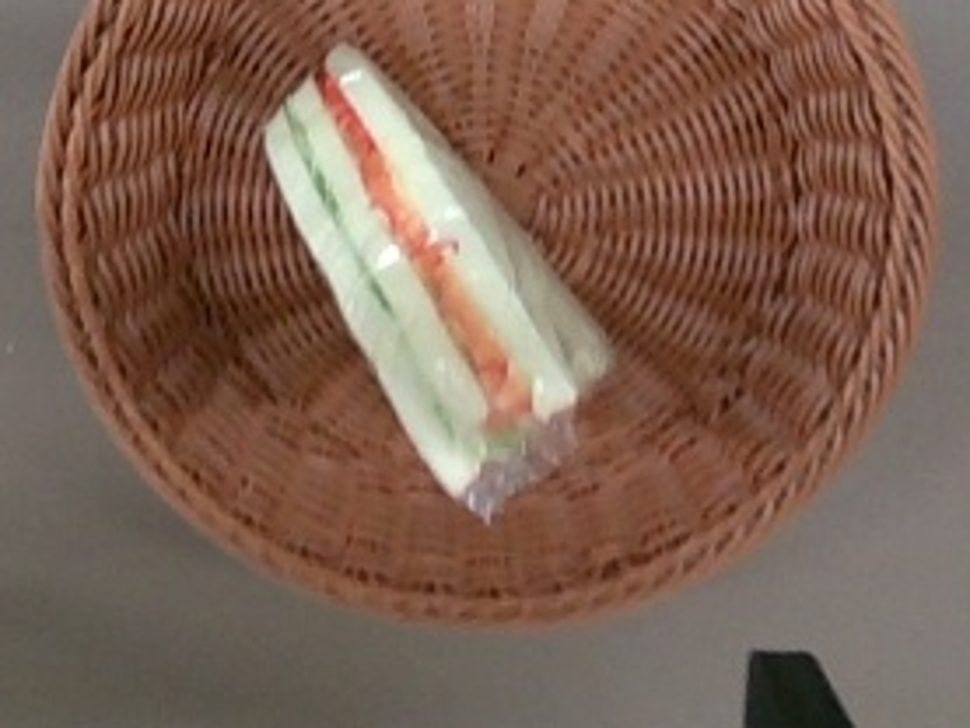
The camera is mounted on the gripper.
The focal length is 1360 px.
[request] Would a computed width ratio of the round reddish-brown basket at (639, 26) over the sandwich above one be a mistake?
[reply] no
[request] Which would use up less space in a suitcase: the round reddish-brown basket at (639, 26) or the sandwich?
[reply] the sandwich
